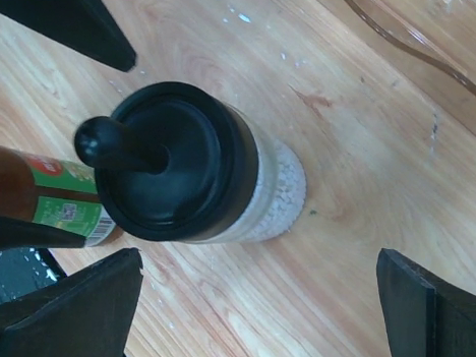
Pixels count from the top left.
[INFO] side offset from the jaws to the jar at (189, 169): 25mm left
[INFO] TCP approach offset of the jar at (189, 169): 30mm
